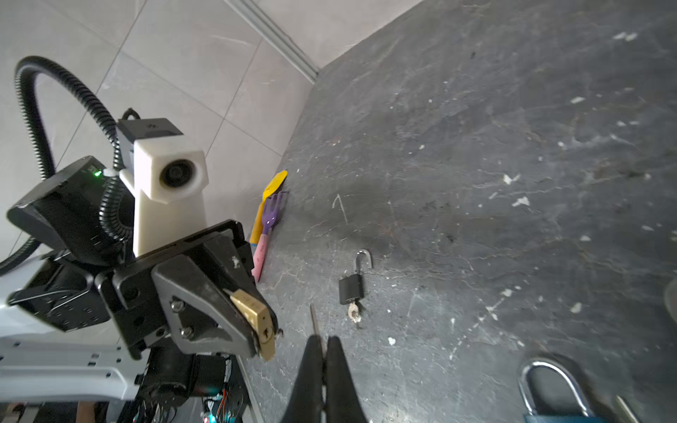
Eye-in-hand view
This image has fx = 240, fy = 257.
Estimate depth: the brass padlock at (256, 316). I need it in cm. About 13.0 centimetres
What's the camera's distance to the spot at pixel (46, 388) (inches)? About 12.0 inches
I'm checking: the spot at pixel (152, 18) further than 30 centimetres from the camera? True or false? True
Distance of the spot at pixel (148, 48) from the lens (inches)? About 23.0 inches
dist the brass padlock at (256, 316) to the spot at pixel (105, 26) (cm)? About 76.4 centimetres
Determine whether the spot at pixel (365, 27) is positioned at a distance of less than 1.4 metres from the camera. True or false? True
